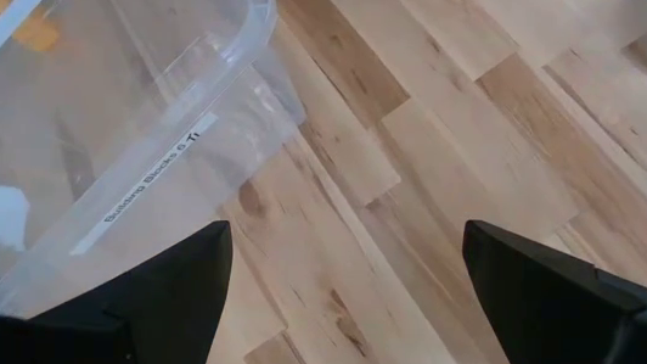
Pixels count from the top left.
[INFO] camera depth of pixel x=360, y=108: 32.0 centimeters
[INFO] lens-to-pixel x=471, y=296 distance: 27.8 centimeters
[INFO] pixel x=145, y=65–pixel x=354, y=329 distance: 30.8 centimeters
